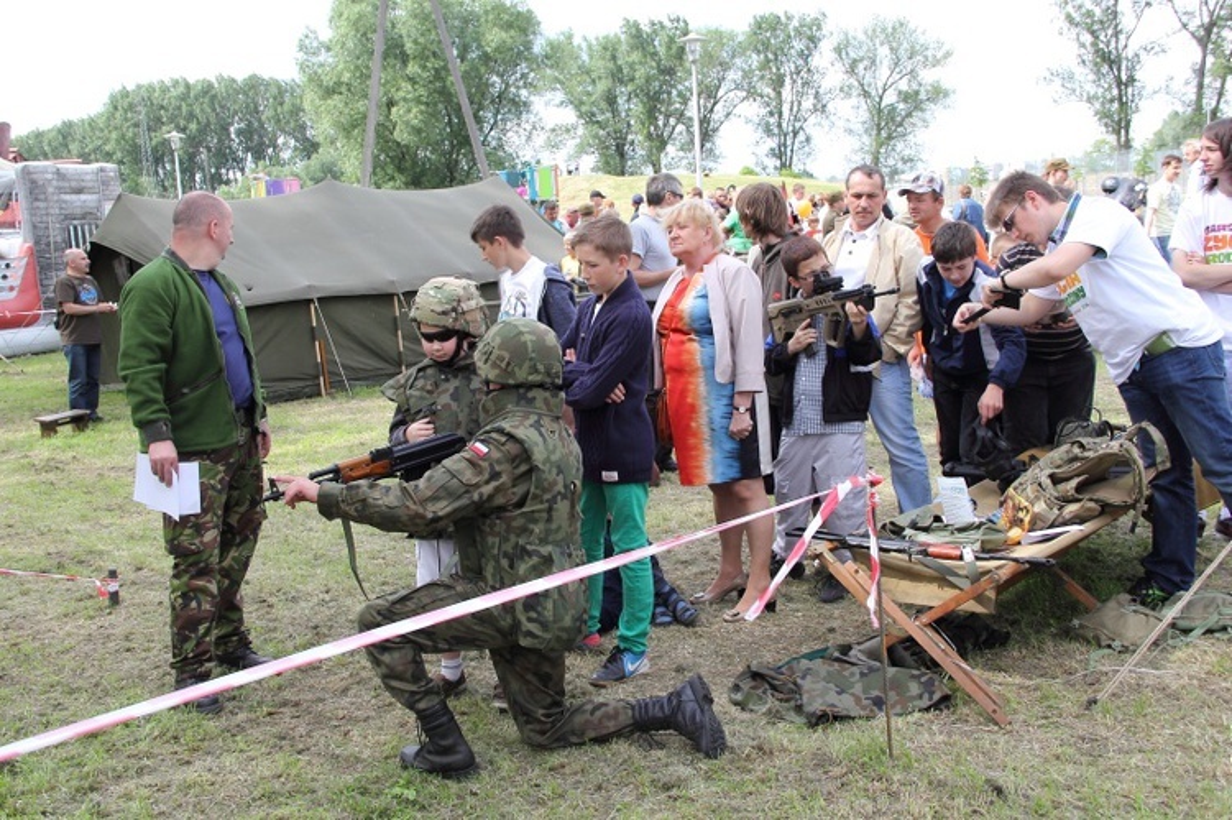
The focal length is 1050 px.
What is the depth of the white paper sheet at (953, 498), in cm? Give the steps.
Opposite edges: (945, 476), (962, 525)
Actual size ≈ 24.0 cm
Size in the image = √((962 − 945)² + (525 − 476)²) = 52 px
Distance from the camera = focal length × actual size / size in the image = 1050 × 24.0 / 52 = 484.6 cm
